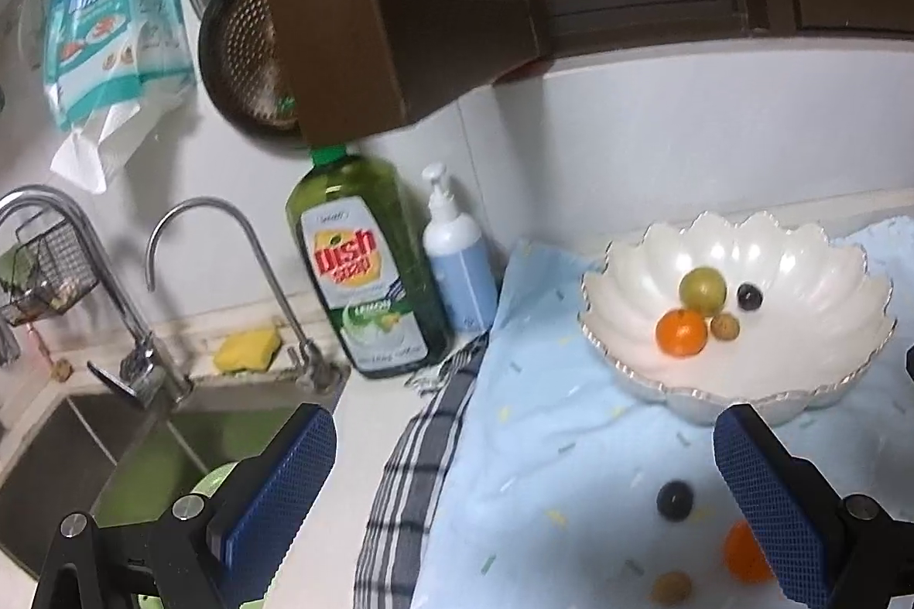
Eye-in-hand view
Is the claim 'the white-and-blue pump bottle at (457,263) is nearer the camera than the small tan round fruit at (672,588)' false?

yes

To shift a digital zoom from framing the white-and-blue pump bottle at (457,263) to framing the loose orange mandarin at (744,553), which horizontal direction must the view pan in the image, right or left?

right

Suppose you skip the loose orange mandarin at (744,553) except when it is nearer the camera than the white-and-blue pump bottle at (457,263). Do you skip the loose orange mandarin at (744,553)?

no

